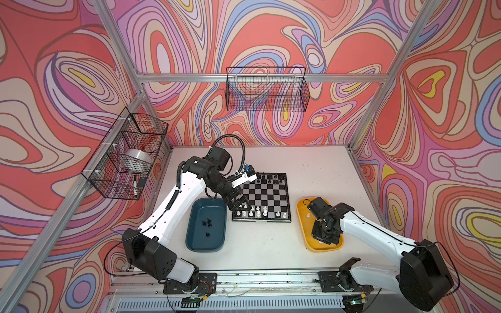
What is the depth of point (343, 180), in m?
1.07
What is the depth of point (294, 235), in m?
0.88
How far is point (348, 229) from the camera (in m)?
0.57
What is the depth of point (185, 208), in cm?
48.6
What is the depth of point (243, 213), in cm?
90.9
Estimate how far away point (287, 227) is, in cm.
90.2
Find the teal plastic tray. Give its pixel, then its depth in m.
(206, 231), 0.887 m
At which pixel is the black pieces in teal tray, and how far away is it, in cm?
(208, 223), 89.0 cm
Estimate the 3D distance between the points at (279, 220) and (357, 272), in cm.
36.8
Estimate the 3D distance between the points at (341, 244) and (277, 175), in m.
0.44
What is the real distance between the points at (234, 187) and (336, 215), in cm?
33.5
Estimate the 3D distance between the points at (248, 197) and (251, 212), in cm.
9.9
